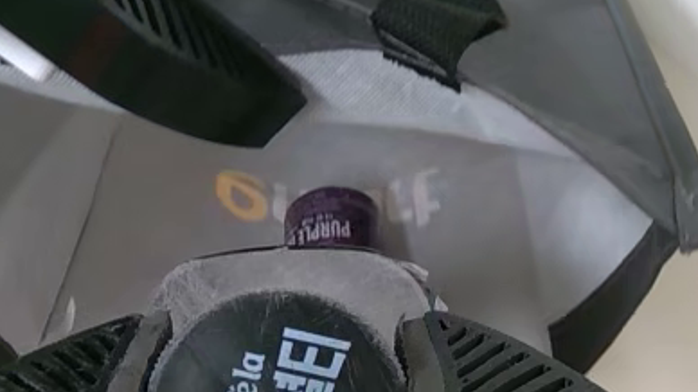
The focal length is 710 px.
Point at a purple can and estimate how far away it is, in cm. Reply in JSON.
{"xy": [328, 216], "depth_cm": 37.8}
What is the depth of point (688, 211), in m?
0.18
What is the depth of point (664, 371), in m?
0.41
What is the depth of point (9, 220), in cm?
27.5
